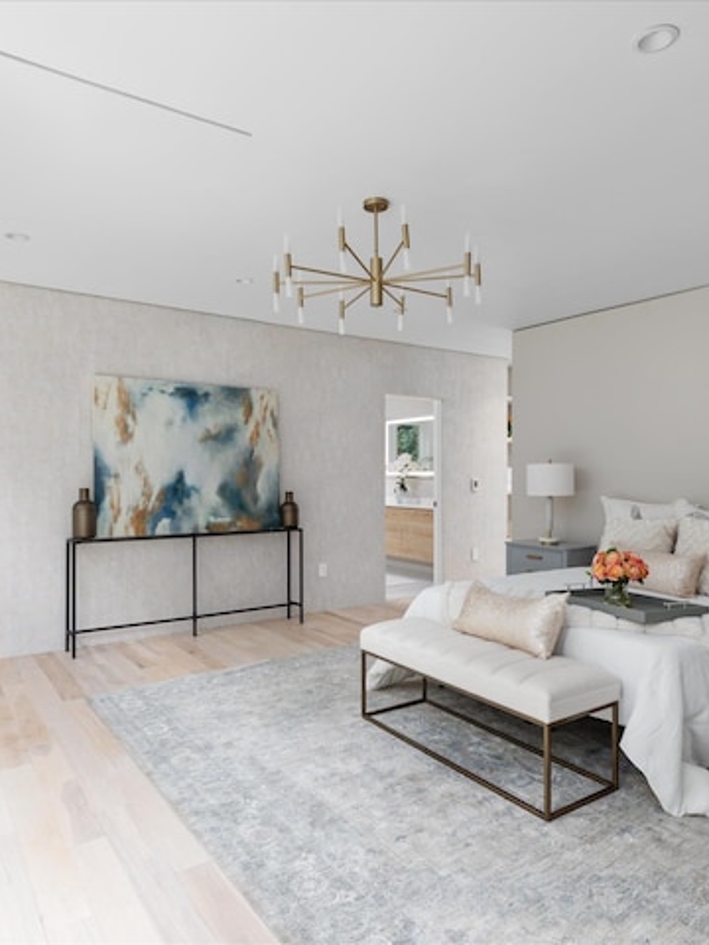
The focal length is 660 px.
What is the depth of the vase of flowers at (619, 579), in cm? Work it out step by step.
Edges: (594, 555), (642, 583)
Real size ≈ 25.3 cm
Apparent size = √((642 - 594)² + (583 - 555)²) = 56 px
Distance from the camera = focal length · real size / apparent size = 660 · 25.3 / 56 = 298.2 cm
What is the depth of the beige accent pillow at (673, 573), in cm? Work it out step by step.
Edges: (642, 558), (705, 558)
Real size ≈ 33.8 cm
Apparent size = 705 - 642 = 63 px
Distance from the camera = focal length · real size / apparent size = 660 · 33.8 / 63 = 354.1 cm
